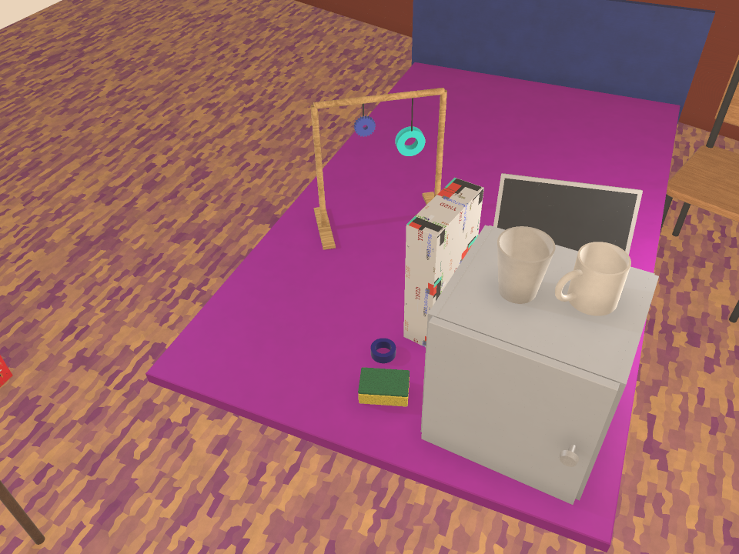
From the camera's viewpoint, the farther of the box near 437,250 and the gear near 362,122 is the gear.
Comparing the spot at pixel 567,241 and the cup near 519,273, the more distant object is the spot at pixel 567,241.
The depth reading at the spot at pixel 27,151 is 3.6 m.
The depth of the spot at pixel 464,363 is 1.0 m.
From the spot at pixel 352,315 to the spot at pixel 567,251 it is 0.5 m.
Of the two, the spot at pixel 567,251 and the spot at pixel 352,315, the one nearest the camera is the spot at pixel 567,251.
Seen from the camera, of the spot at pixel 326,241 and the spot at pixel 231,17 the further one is the spot at pixel 231,17.
